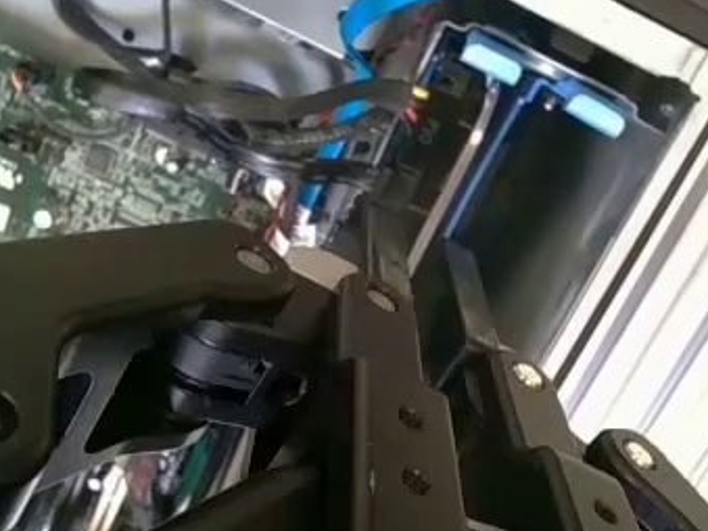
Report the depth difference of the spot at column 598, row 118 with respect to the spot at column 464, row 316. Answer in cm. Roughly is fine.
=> 8
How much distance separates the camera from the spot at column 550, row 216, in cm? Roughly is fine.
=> 31
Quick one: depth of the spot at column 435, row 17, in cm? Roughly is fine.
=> 22
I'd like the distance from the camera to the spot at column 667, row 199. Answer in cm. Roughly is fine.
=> 22
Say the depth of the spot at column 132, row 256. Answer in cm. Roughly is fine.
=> 10
